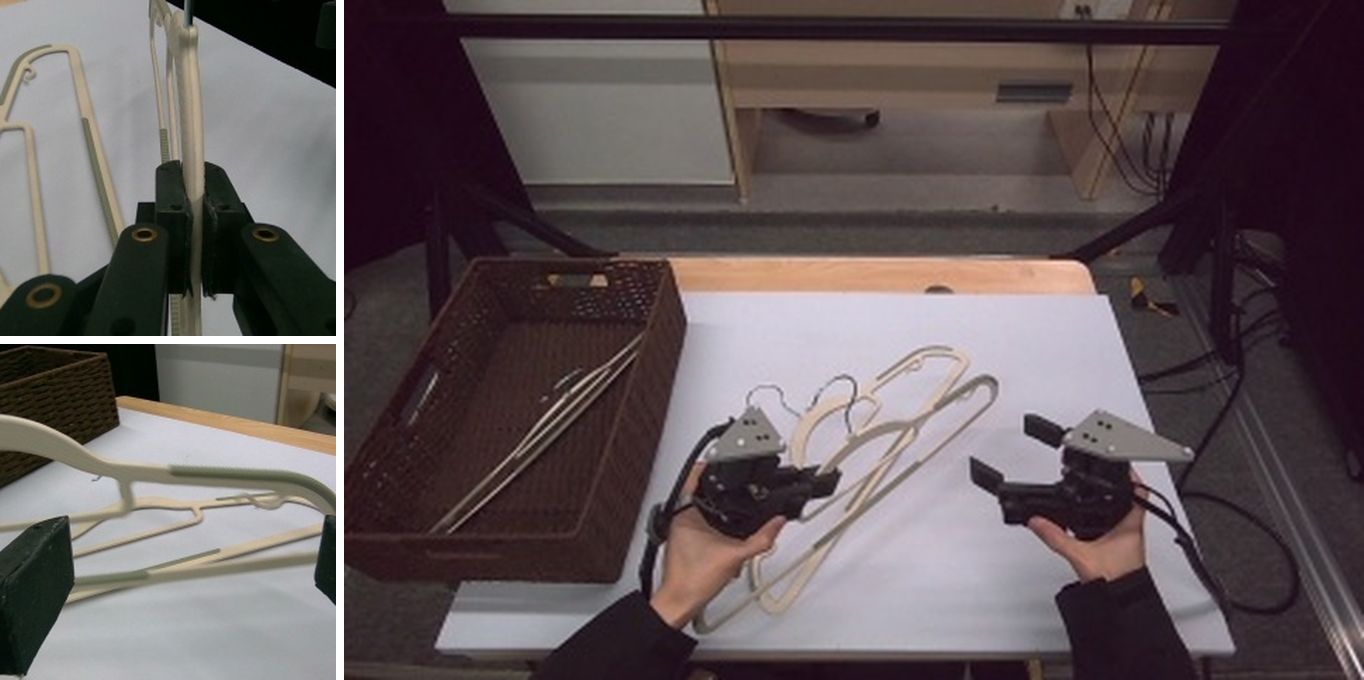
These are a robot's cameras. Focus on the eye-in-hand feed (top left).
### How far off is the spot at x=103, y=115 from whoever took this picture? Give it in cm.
It's roughly 30.6 centimetres from the lens.

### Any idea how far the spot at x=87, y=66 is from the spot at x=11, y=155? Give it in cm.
Approximately 15.1 centimetres.

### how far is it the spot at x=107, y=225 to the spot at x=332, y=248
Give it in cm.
Looks like 19.0 centimetres.

